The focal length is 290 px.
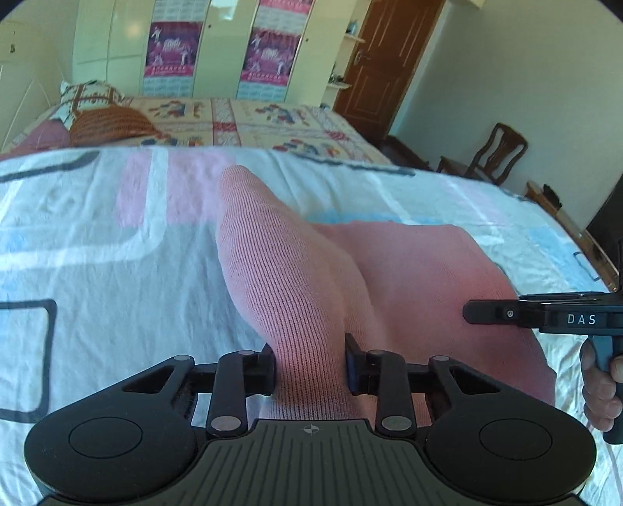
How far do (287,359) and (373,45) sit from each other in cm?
321.2

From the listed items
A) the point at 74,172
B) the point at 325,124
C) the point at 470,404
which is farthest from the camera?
the point at 325,124

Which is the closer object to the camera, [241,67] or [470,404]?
[470,404]

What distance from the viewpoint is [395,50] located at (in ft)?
7.736

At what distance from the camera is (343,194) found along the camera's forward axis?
40.5cm

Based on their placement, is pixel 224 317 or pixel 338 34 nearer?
pixel 224 317

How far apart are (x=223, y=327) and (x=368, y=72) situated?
3.186 metres

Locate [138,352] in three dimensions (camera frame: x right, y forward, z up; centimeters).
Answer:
(-12.6, 18.0, -5.9)

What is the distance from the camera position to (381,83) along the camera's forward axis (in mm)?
2647

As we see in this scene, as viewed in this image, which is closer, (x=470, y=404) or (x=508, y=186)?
(x=470, y=404)

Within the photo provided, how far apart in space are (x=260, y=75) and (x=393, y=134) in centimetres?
195.1

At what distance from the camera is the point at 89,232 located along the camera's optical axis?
23.5cm

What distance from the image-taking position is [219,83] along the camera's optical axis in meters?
1.771

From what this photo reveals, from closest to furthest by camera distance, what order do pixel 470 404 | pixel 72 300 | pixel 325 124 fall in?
1. pixel 470 404
2. pixel 72 300
3. pixel 325 124

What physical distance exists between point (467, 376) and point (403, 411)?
0.029 metres

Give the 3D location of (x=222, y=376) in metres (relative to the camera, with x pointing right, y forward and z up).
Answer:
(-0.028, 0.084, -0.033)

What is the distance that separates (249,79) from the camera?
6.040 ft

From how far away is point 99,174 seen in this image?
0.294 meters

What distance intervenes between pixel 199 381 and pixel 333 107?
3156 mm

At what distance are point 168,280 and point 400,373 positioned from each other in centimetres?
21.2

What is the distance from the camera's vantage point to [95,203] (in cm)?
26.3

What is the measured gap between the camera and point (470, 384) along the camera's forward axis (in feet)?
0.252

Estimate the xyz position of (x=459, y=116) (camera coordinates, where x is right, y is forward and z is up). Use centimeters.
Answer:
(146.2, 235.7, 153.3)
